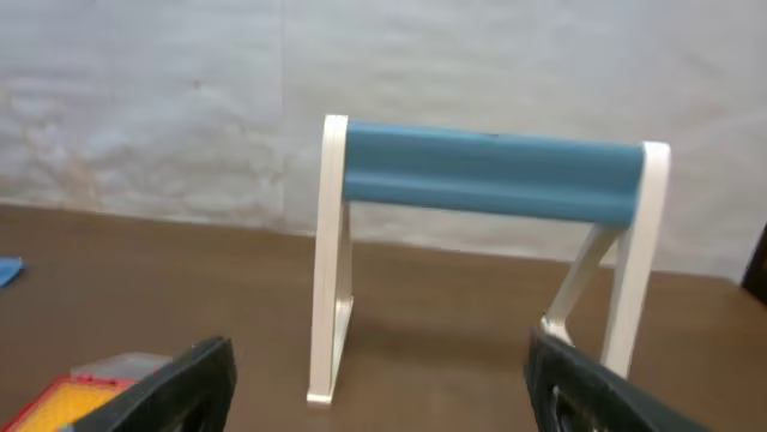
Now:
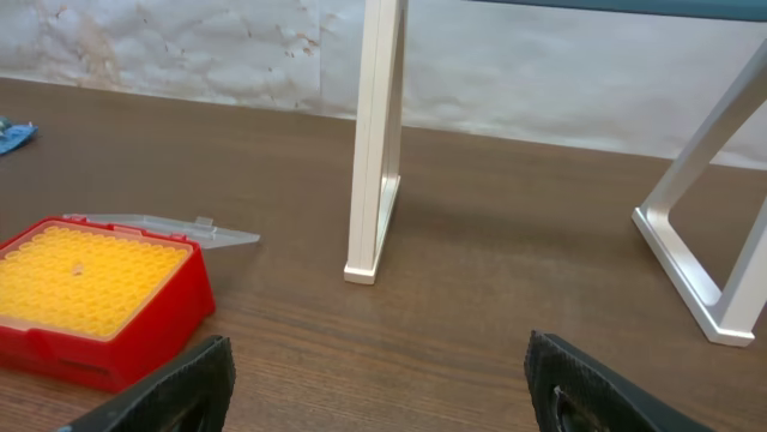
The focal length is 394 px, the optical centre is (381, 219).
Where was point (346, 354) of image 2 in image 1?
out of view
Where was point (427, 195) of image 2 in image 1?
[376, 312]
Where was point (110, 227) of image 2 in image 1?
[114, 382]
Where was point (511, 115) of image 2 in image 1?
[445, 230]
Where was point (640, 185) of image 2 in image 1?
[549, 291]
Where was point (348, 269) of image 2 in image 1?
[309, 396]
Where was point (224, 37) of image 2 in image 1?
[200, 170]
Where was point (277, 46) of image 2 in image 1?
[246, 178]
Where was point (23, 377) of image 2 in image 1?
out of view
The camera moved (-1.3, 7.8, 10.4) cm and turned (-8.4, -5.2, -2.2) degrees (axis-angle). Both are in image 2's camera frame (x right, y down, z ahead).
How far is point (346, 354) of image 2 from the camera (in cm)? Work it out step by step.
Match in image 1: out of view, so can't triangulate
Estimated depth ≈ 27.9 cm
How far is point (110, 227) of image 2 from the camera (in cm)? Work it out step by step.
Match in image 1: (114, 382)
Lens distortion: small
With the camera's turn undone = (114, 382) rotated by (8.4, 5.2, 2.2) degrees = (169, 303)
Shift in y = 303 − 227 = 76 px
Pixels from centre = 303 − 219 = 84 px
Depth = (focal length × move down − pixels from centre × move ahead) ÷ shift = (394 × 7.8 − 84 × 10.4) ÷ 76 = (3073.2 − 873.6) ÷ 76 = 2199.6 ÷ 76 = 28.9 cm
